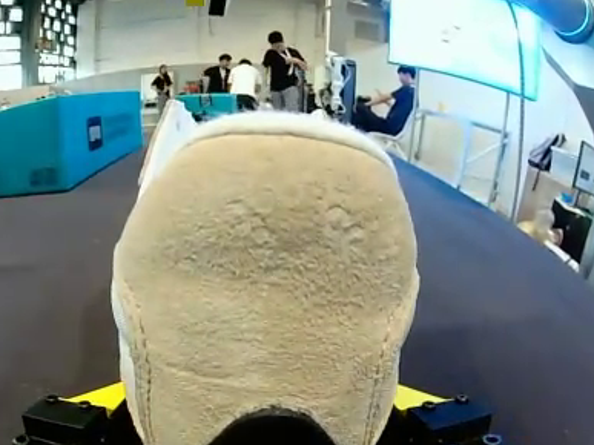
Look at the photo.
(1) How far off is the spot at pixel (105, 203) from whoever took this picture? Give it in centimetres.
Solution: 33.9 cm
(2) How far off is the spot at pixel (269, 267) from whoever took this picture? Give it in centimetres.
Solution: 6.1 cm
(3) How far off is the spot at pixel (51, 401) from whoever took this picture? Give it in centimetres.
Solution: 5.8 cm
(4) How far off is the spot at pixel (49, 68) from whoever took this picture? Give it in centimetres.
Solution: 444.9 cm
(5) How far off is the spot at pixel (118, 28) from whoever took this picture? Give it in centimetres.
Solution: 484.7 cm
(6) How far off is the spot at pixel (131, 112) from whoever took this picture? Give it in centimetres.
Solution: 60.8 cm
